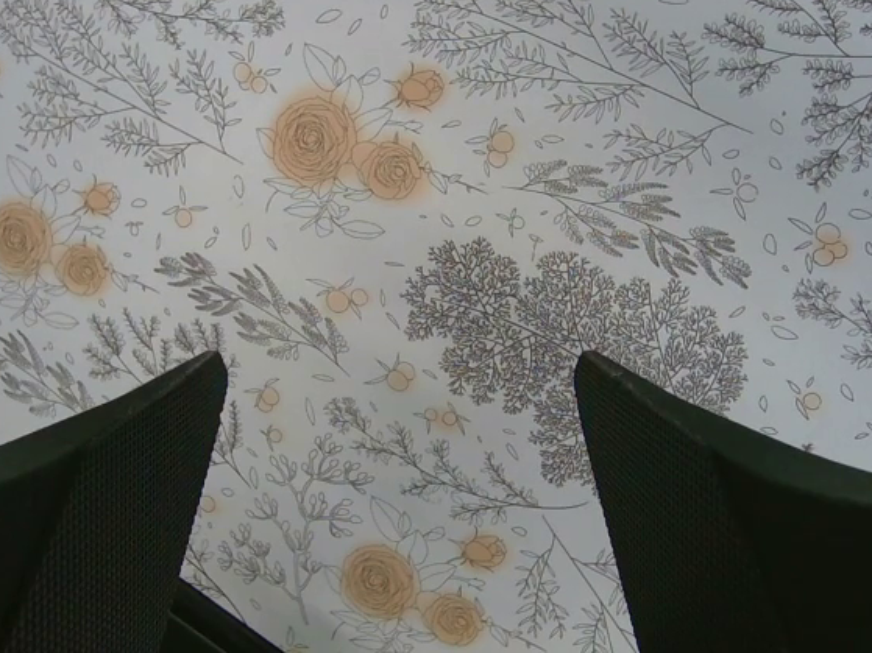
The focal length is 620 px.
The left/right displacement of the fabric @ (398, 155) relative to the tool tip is 2 mm to the left.
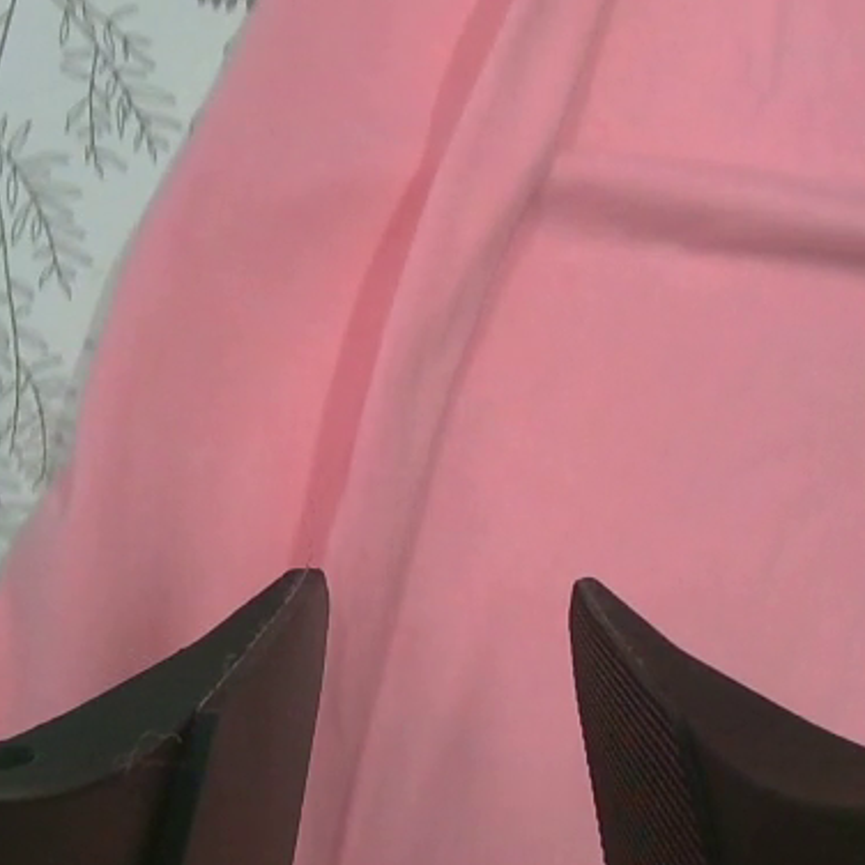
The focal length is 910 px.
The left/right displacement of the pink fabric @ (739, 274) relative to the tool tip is 81 mm to the right.
